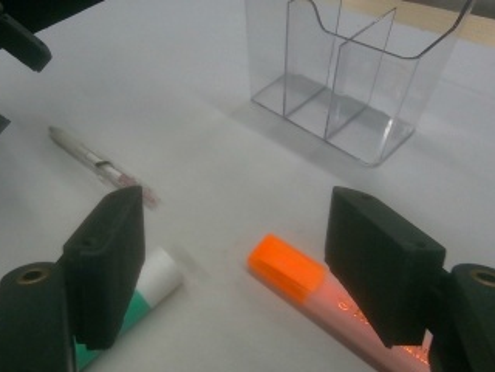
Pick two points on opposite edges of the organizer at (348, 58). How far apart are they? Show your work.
True size: about 13.2 cm
Edges: (251, 82), (435, 82)
Size in the image = 435 - 251 = 184 px
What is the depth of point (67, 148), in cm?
29.6
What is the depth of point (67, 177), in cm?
27.7
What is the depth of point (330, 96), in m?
0.230
